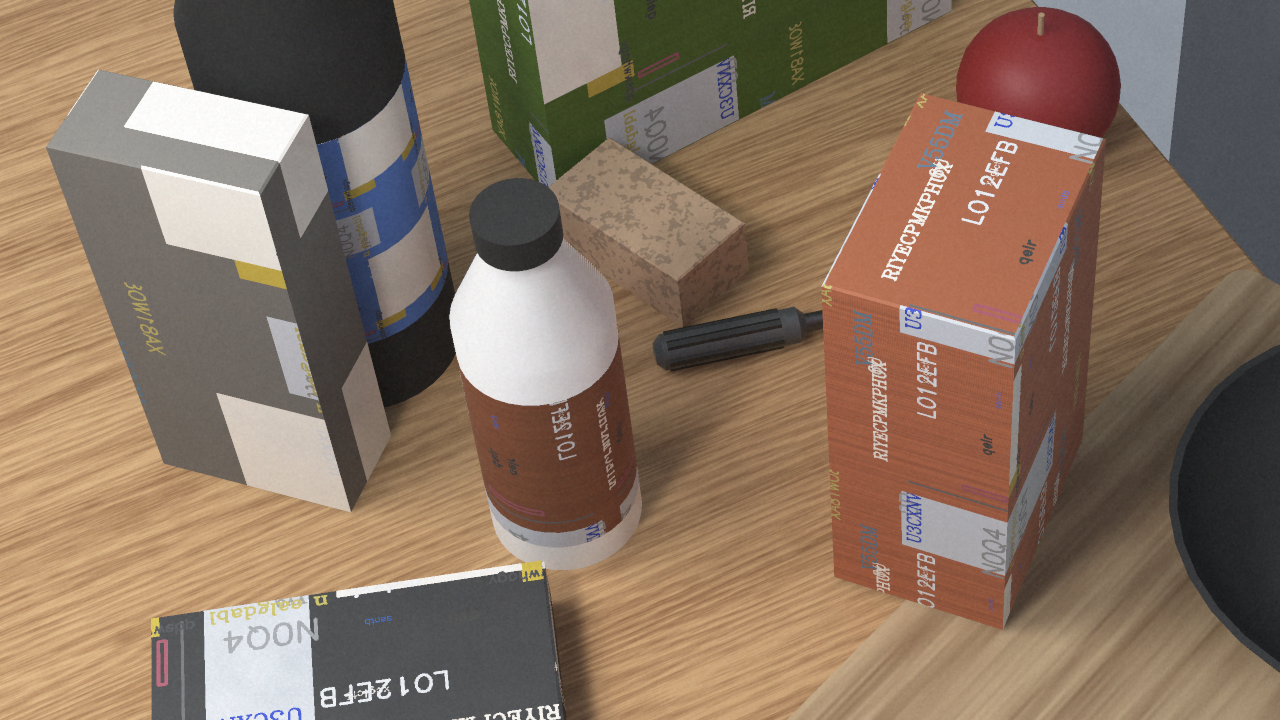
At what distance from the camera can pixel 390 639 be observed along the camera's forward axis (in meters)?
0.934

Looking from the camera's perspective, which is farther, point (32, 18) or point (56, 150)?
point (32, 18)

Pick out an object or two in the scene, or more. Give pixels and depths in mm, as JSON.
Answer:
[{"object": "box", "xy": [960, 355], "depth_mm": 836}]

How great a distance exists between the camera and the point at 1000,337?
820 mm

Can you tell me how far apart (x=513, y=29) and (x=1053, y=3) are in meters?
1.398

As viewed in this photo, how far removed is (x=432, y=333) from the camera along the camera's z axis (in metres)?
1.025

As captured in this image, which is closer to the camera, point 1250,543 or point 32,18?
point 1250,543

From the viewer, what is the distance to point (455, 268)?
1080mm

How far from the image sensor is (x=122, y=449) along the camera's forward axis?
3.394 feet

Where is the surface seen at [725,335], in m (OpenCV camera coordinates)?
(0.033, -0.010, 1.026)

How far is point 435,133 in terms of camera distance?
1.130 metres

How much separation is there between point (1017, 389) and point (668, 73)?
28.4 centimetres

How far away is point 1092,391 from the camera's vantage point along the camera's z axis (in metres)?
1.013

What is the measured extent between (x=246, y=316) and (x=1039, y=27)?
34.2cm

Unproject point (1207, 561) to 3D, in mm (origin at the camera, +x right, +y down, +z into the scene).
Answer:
(201, 71, 932)

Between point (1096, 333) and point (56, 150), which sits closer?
point (56, 150)

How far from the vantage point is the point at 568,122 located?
3.479 ft

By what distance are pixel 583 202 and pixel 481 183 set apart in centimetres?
7.0
